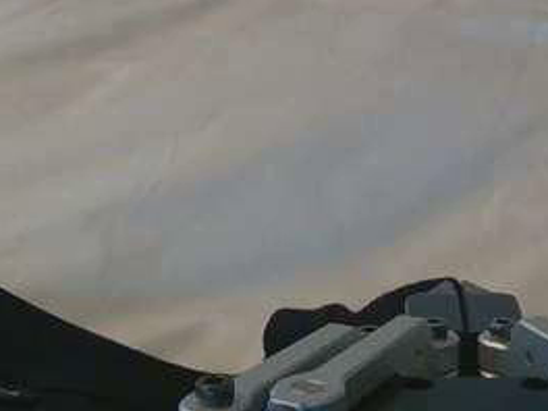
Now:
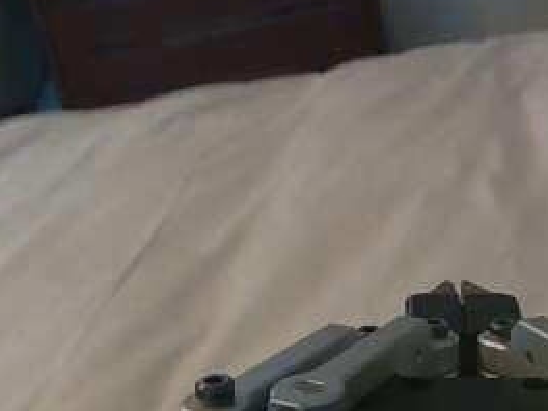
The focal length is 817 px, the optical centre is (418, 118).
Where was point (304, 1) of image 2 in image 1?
out of view
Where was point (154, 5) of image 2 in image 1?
out of view
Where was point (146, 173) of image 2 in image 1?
out of view
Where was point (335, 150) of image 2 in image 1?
out of view
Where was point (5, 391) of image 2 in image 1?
out of view
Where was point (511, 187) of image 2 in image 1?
out of view
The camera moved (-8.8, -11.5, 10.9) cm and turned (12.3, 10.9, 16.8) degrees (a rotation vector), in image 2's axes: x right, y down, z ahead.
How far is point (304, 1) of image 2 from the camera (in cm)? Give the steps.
Same point in image 1: out of view, so can't triangulate
Depth by eye ≈ 272.0 cm
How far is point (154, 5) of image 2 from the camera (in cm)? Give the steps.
Same point in image 1: out of view, so can't triangulate
Depth by eye ≈ 271.9 cm
